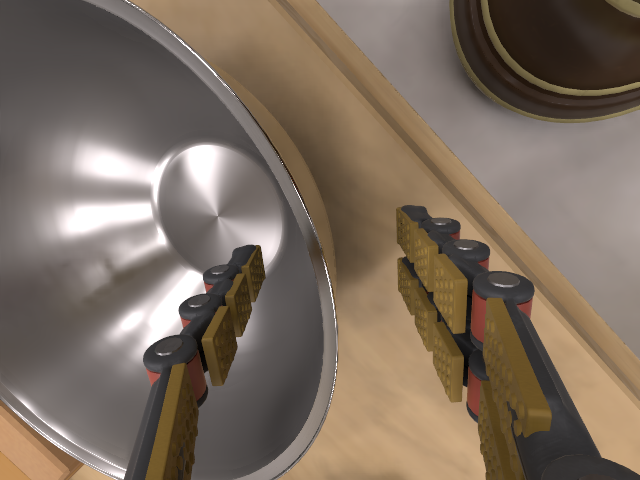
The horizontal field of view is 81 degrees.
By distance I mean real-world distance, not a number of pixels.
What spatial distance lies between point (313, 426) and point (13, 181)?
0.24 m

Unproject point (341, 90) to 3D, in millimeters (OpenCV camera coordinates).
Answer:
(13, -90, 225)

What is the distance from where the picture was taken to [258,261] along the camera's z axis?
17.5 cm

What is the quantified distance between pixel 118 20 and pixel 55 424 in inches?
9.46

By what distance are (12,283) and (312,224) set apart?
0.25 m

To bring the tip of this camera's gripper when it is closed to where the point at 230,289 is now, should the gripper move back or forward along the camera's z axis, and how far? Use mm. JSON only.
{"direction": "back", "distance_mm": 27}

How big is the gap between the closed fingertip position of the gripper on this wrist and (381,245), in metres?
0.09

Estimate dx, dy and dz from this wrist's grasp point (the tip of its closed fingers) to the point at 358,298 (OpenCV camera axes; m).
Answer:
(0.023, 0.028, 0.104)

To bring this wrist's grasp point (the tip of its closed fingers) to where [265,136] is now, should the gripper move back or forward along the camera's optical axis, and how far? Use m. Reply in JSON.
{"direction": "back", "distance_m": 0.052}

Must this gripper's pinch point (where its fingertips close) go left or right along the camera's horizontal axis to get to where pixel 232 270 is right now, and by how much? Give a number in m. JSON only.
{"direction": "left", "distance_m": 0.041}

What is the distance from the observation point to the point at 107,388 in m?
0.26

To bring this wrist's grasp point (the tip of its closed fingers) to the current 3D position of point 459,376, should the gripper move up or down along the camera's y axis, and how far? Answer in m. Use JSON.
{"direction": "down", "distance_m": 0.028}

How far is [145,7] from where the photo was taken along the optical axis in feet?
0.81

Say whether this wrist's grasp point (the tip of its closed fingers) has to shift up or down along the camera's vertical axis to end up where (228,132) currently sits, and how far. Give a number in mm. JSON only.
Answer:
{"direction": "up", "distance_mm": 85}

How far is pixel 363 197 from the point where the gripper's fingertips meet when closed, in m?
0.09

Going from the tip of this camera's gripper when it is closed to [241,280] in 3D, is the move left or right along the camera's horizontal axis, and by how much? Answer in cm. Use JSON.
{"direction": "left", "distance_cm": 3.6}

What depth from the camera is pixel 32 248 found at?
264mm

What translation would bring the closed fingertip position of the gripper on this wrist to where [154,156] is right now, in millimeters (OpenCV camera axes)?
(-127, -76, 108)

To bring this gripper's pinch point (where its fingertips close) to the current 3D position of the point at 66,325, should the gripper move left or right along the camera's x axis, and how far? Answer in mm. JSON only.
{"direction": "left", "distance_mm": 190}

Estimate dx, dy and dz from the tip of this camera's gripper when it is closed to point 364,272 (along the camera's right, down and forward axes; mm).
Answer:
(27, 8, 95)
